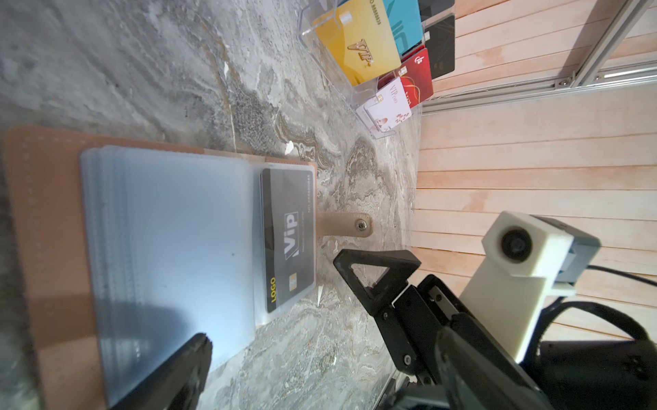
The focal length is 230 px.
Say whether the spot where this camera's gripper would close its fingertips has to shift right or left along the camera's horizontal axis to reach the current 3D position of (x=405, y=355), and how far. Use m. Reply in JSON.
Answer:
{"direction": "right", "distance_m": 0.067}

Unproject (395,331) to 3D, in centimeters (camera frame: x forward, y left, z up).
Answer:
(19.4, -6.3, -9.5)

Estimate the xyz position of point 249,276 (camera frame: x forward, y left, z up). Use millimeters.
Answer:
(131, 41, -35)

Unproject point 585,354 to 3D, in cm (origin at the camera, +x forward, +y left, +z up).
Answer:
(15.8, -18.2, -9.2)

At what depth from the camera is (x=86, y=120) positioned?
0.260ft

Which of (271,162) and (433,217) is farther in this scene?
(433,217)

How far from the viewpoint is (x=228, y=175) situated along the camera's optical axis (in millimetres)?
118

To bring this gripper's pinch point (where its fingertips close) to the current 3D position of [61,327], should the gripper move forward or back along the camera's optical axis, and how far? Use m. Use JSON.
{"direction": "back", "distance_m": 0.021}

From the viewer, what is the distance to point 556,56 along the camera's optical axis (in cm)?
56.8

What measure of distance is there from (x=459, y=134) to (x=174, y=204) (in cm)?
85.4

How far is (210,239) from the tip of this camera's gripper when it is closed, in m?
0.07

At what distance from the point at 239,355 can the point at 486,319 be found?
171 mm

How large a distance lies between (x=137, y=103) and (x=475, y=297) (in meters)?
0.23

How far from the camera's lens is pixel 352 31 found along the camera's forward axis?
7.59 inches

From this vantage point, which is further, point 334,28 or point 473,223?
point 473,223

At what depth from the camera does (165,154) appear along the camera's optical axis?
3.65 inches

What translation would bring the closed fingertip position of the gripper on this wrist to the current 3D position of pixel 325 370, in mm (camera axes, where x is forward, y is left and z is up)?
(152, -6, -109)

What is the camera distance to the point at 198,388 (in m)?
0.09

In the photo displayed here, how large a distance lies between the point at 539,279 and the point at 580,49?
0.74 meters

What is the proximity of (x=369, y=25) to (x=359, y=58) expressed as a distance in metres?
0.03

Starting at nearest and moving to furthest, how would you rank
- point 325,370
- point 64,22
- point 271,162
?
1. point 64,22
2. point 271,162
3. point 325,370

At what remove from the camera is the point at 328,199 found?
231 mm

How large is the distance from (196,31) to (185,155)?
0.195ft

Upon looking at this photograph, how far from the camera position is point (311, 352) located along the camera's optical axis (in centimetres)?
21.8

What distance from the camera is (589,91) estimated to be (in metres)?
0.60

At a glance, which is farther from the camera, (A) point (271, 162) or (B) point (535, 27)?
(B) point (535, 27)

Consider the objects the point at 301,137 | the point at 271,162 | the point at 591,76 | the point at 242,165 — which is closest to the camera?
the point at 242,165
